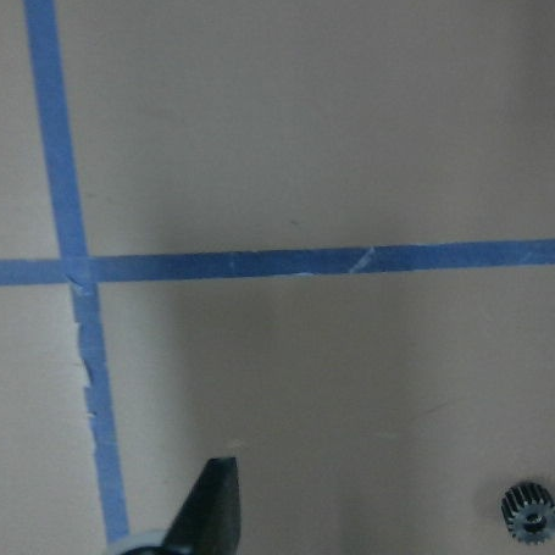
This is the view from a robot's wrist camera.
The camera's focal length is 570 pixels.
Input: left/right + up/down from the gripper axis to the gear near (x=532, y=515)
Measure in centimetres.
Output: right 5.6cm, down 5.3cm
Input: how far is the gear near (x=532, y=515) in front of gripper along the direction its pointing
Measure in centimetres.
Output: 6.6cm
